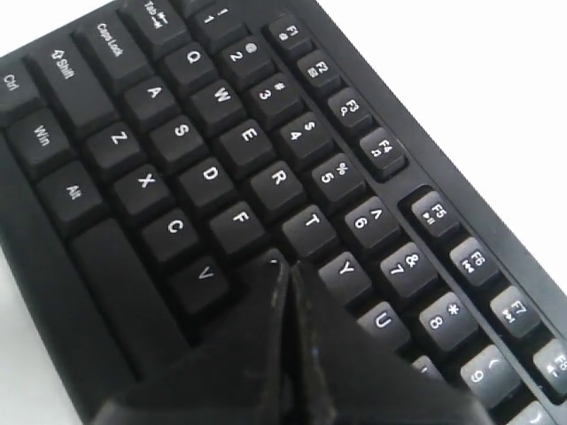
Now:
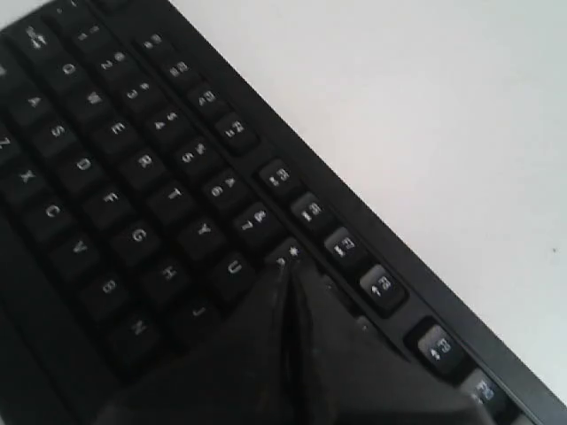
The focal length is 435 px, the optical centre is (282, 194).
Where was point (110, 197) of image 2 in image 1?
[237, 214]
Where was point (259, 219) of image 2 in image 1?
[409, 259]
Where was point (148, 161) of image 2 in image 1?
[281, 175]
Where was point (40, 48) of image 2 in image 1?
[160, 27]
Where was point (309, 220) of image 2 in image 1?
[470, 267]
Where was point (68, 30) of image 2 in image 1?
[193, 10]
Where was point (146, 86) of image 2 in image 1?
[280, 85]
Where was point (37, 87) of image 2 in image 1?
[156, 73]
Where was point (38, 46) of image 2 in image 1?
[159, 25]
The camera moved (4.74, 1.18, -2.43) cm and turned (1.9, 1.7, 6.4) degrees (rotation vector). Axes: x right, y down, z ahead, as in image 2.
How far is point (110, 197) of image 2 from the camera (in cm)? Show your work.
In image 1: (237, 214)
Lens distortion: small
Corrected for the turn = (237, 214) rotated by (-1.9, -1.7, -6.4) degrees = (227, 234)
Parallax in x = 227 − 110 = 117 px
Pixels from centre = 227 − 282 = -55 px
Depth = (focal length × move right − pixels from centre × move ahead) / parallax = (435 × 4.74 − (-55) × (-2.43)) / 117 = (2061.9 − 133.65) / 117 = 1928.25 / 117 = 16.5 cm
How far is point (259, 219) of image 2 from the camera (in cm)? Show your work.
In image 1: (409, 259)
Lens distortion: small
Corrected for the turn = (409, 259) rotated by (-1.9, -1.7, -6.4) degrees = (403, 259)
Parallax in x = 403 − 259 = 144 px
Pixels from centre = 403 − 282 = 121 px
Depth = (focal length × move right − pixels from centre × move ahead) / parallax = (435 × 4.74 − 121 × (-2.43)) / 144 = (2061.9 − (-294.03)) / 144 = 2355.93 / 144 = 16.4 cm
